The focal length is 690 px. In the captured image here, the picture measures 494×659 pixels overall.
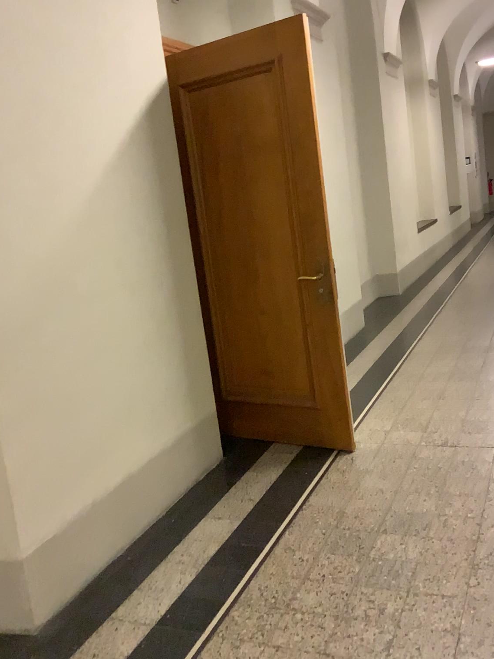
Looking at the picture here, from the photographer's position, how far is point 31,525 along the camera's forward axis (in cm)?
267

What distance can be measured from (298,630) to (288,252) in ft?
6.75

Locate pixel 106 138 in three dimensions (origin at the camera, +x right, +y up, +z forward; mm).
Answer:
(-647, 882, 3150)

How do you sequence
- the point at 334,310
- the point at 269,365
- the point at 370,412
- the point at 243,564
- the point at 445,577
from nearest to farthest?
the point at 445,577 → the point at 243,564 → the point at 334,310 → the point at 269,365 → the point at 370,412

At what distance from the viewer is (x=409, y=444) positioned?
12.8ft

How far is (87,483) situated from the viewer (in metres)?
2.95

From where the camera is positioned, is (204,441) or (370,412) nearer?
(204,441)

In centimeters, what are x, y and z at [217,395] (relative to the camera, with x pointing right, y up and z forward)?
(-18, -41, 429)

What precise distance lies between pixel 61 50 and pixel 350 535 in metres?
2.39

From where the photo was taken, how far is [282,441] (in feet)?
13.7

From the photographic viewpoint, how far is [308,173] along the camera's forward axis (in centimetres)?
372

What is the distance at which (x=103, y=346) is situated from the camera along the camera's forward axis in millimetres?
3072

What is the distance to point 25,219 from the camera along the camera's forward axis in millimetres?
2634

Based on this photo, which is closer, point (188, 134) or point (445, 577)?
point (445, 577)

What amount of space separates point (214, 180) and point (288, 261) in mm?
691

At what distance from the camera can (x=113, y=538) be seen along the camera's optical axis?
309 centimetres

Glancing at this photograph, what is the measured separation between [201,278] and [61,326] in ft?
5.02

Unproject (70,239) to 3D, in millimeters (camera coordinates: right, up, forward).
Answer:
(-741, 380, 2894)

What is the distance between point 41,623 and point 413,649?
1361 millimetres

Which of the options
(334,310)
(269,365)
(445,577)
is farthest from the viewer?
(269,365)

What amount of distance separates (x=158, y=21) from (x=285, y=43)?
71 centimetres

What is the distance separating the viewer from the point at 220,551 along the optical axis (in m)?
3.00
